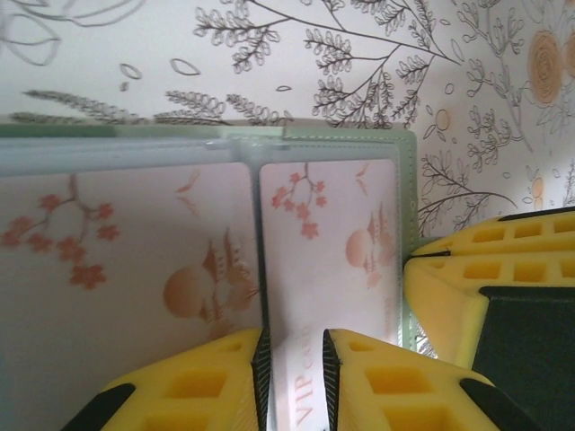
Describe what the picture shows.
Yellow gripper fingers are close to pale pink cards in clear sleeves with a green edge, lying on a white surface with a leaf and branch pattern.
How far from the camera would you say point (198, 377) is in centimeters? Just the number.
7.2
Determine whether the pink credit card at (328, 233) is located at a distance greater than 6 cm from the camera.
yes
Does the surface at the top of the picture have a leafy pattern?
Yes, it does.
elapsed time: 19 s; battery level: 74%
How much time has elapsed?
The elapsed time is 19 s.
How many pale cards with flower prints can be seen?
There are two pale cards with flower prints.
